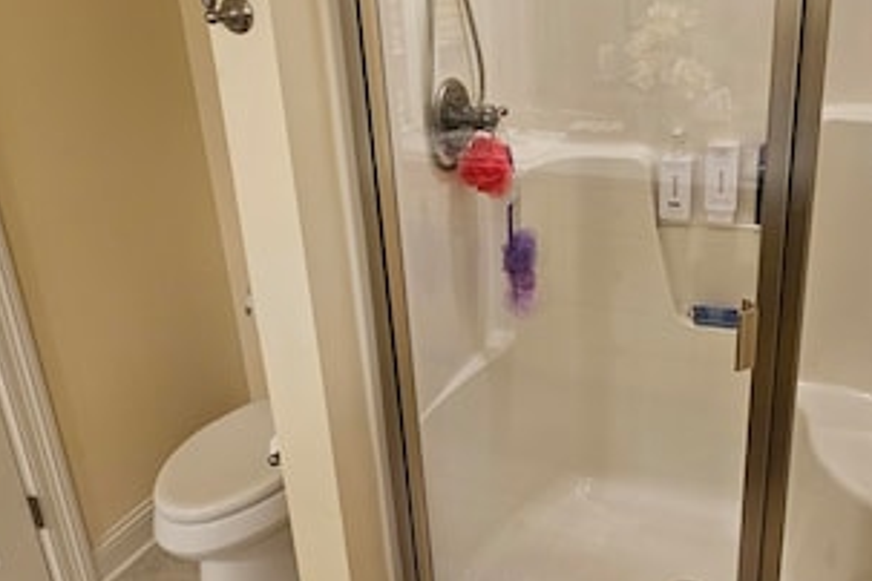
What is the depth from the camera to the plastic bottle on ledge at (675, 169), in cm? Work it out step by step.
Opposite edges: (675, 128), (675, 224)
Physical span parallel to the image plane ≈ 23.7 cm
Span in pixels = 224 − 128 = 96 px
Focal length ≈ 740 px
Distance = focal length × physical span ÷ span in pixels = 740 × 23.7 ÷ 96 = 182.7 cm
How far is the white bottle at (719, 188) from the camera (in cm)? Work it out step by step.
Opposite edges: (722, 141), (718, 224)
Physical span parallel to the image plane ≈ 19.9 cm
Span in pixels = √((722 − 718)² + (224 − 141)²) = 83 px
Distance = focal length × physical span ÷ span in pixels = 740 × 19.9 ÷ 83 = 177.4 cm
